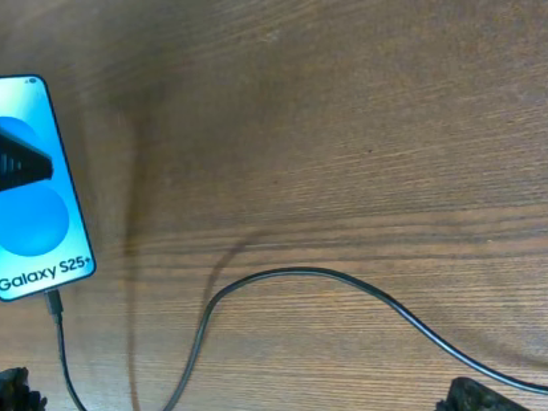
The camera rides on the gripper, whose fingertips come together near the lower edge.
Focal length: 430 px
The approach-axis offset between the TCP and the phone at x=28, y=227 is 8.4 in.
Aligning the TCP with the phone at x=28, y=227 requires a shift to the left.
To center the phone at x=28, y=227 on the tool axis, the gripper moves 6.2 in left and 2.1 in down.
